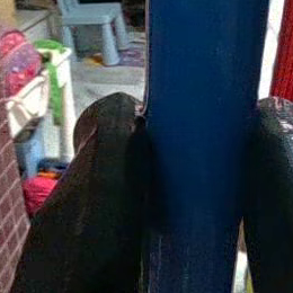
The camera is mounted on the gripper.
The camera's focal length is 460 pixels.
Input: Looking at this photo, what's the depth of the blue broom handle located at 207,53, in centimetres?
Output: 7
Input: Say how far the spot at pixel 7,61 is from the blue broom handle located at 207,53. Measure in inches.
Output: 43
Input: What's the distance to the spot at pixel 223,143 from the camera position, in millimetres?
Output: 80
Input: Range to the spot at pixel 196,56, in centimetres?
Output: 7
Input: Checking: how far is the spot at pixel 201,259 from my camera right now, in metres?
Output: 0.09
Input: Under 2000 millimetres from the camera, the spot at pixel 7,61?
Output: Yes
